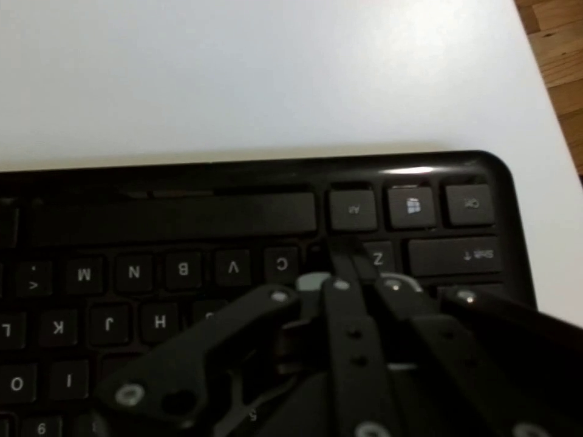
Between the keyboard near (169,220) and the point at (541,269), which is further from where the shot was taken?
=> the point at (541,269)
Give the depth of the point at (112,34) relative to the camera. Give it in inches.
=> 7.7 in
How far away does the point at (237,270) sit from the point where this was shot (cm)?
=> 17.0 cm
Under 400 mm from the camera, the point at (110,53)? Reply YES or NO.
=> YES
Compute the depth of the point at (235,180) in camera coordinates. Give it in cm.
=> 17.9 cm
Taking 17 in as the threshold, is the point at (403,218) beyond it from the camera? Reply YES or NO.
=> NO
